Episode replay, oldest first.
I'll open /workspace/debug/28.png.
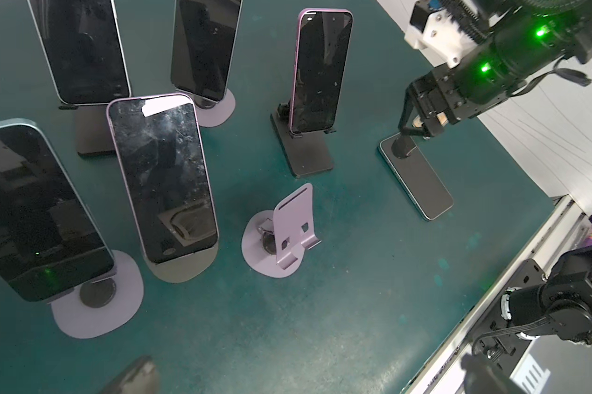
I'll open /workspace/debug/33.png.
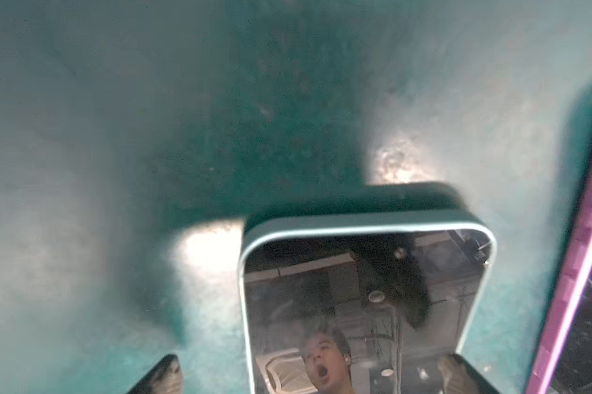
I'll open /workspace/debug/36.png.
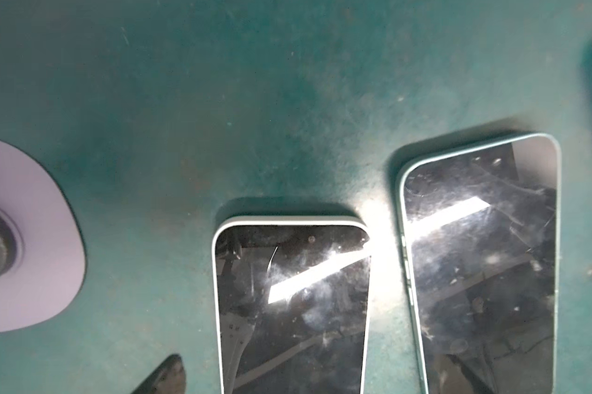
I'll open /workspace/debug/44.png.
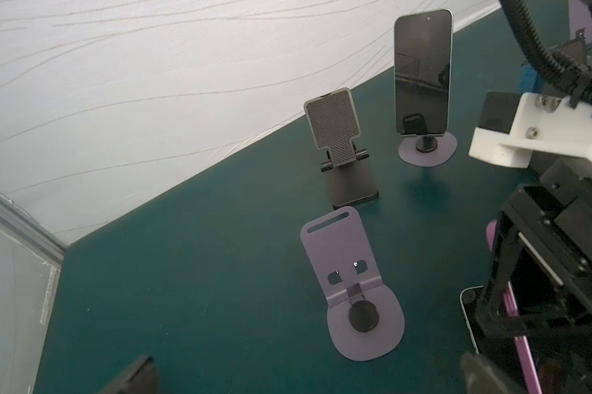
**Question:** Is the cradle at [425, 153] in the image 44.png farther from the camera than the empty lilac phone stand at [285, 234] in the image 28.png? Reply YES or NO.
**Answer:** YES

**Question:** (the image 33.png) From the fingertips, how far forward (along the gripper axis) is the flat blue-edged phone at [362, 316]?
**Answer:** 0.012 metres

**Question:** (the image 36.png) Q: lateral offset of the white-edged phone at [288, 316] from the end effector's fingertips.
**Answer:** left by 0.008 metres

